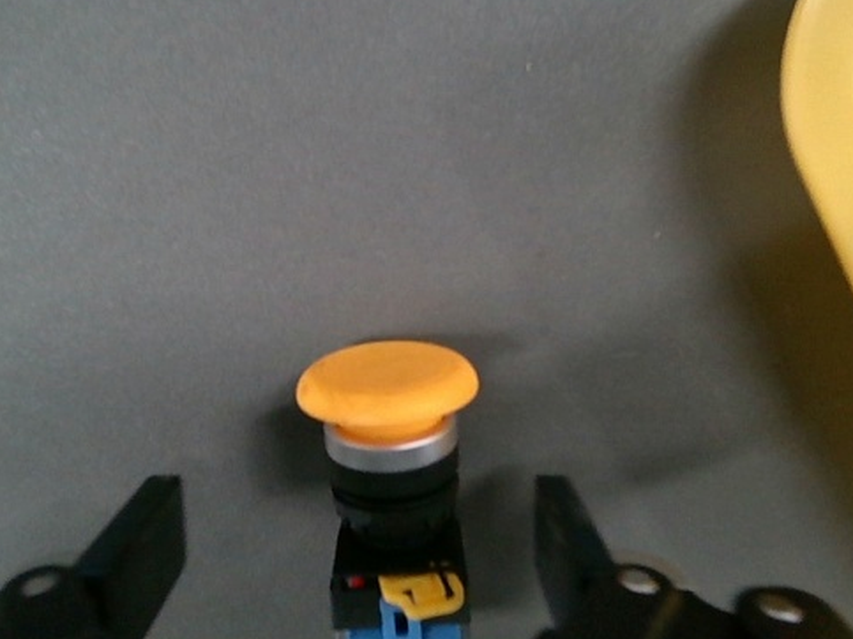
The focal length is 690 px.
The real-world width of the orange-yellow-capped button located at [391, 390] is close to 3.9 cm.
